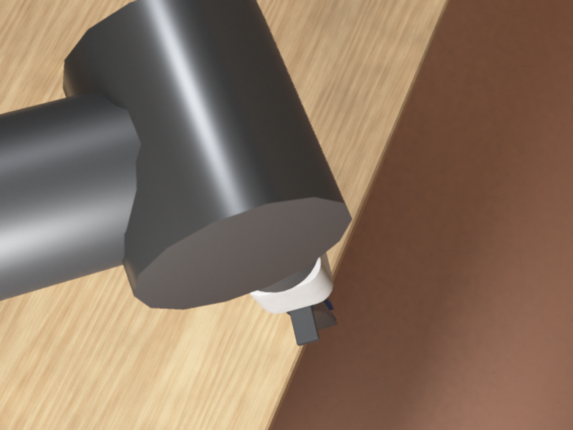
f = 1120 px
- What depth does the camera see the spot at pixel 10,156 at? No need to be exact.
- 0.42 m.
- How far back from the lens is the spot at pixel 213,155? No need to be exact.
- 0.42 m.
- Where along the depth axis is the spot at pixel 499,373, counting from the camera? No need to be exact.
- 1.56 m.
- Determine whether the spot at pixel 445,24 or the spot at pixel 254,174 is closer to the camera.
- The spot at pixel 254,174.
- Need depth of the spot at pixel 561,303 from the camera. No need to be exact.
- 1.60 m.
